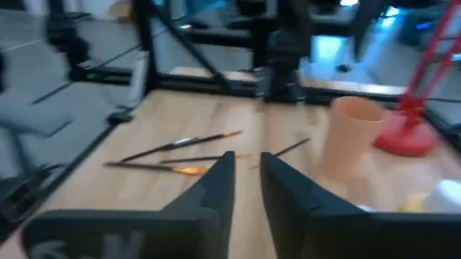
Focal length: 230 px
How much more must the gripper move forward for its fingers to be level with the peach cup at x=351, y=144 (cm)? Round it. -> 23
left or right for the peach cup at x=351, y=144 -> right
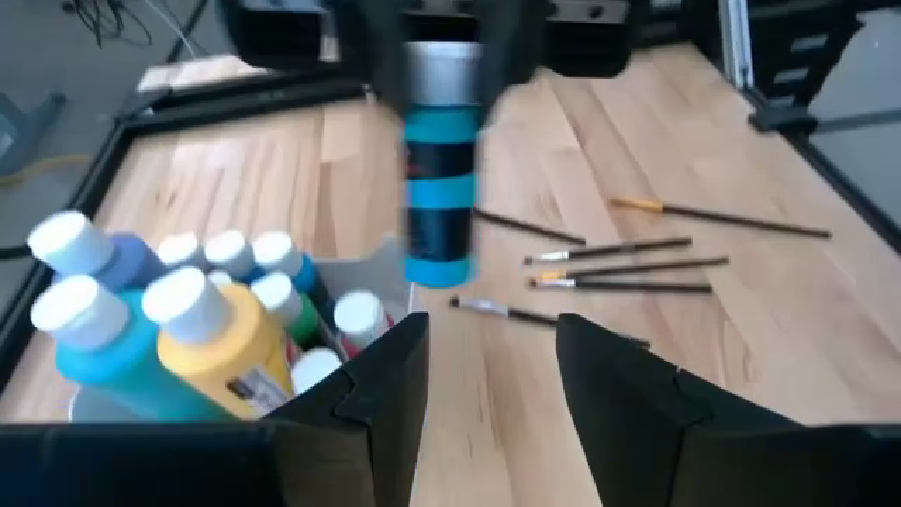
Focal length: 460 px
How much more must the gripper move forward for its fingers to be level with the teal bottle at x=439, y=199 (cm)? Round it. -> 8
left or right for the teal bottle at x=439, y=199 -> left
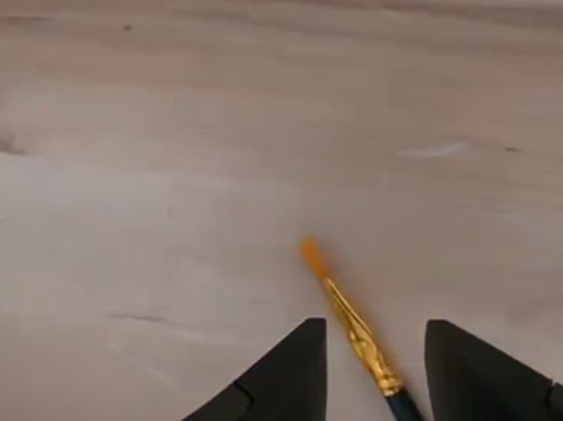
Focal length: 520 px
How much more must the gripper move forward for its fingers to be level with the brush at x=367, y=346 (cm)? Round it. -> 2
